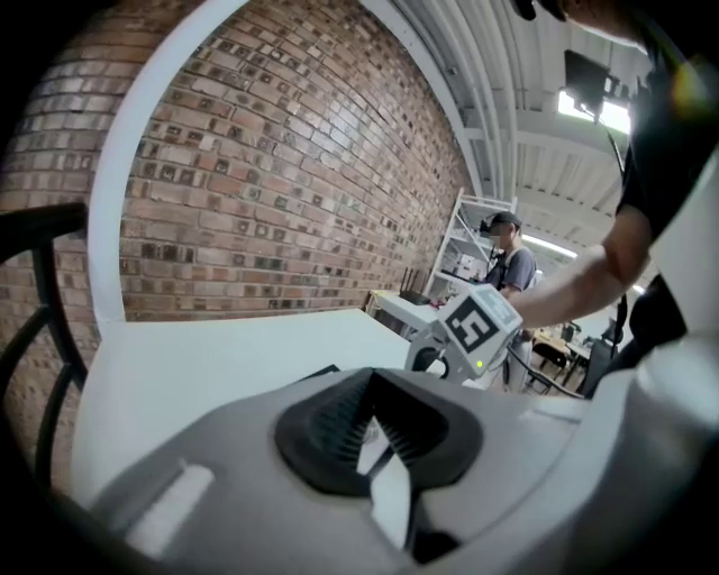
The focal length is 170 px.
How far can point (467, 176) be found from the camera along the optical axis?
1.967 meters

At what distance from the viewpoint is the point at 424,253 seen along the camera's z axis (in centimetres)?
163.9

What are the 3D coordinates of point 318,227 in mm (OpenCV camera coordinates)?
(-199, -263, 735)

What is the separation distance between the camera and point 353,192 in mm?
797

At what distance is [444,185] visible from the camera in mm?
1494

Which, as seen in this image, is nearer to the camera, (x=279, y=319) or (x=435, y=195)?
(x=279, y=319)

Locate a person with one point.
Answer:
[511,264]

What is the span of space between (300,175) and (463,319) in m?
0.725

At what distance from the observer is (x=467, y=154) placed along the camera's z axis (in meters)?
1.654

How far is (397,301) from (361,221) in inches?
23.69

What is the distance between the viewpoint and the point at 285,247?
2.159 ft

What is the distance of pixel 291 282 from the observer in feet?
2.403

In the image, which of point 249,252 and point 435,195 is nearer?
point 249,252

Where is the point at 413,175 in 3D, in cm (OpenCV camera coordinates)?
(37.9, -80.6, 109.0)

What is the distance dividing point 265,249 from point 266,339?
1.254 ft

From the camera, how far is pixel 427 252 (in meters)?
1.687

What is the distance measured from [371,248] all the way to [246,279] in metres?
0.720

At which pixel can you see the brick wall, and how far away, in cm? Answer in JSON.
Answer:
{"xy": [281, 190], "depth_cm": 55.7}
